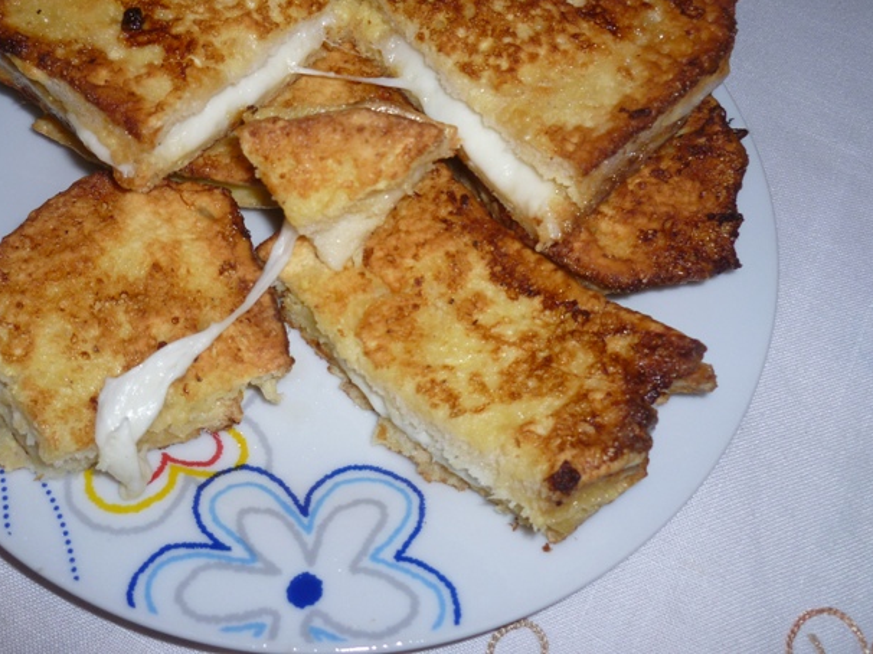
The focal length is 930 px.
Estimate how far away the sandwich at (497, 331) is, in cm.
23.4
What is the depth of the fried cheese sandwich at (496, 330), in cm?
23.4
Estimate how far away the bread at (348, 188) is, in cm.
22.4
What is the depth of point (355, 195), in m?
0.213
